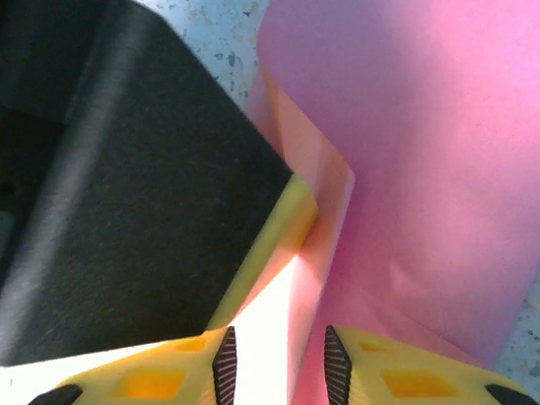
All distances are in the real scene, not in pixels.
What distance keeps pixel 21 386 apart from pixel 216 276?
18.2cm

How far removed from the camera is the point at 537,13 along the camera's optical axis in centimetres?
8.8

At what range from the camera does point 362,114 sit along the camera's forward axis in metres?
0.108

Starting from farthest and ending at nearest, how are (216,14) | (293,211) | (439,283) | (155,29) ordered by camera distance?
(216,14), (439,283), (293,211), (155,29)

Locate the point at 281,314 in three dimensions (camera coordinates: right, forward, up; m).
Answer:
(0.004, 0.119, -0.035)

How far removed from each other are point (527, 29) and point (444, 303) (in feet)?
0.224

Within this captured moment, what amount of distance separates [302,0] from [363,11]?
0.070 feet

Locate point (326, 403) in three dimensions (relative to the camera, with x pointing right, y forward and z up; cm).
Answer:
(1.6, 11.0, -5.8)

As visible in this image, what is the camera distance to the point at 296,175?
0.069 meters

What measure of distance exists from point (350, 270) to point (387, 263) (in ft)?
0.035

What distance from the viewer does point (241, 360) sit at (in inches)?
4.93

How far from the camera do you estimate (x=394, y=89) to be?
104 mm

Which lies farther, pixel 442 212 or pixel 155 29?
pixel 442 212

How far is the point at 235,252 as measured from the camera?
6.8 centimetres

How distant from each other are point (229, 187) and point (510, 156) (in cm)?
6.9

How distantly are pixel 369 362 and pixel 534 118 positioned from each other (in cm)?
6.7

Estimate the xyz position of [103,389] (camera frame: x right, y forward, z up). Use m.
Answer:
(-0.027, 0.062, -0.030)

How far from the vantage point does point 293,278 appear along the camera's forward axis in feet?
0.383

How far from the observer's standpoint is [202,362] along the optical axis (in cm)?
7.1

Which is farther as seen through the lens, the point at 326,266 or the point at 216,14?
the point at 216,14

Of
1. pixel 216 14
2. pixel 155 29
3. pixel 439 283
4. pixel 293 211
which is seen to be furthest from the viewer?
pixel 216 14

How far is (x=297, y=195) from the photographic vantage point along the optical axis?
0.070 metres

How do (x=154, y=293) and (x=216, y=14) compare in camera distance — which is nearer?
(x=154, y=293)
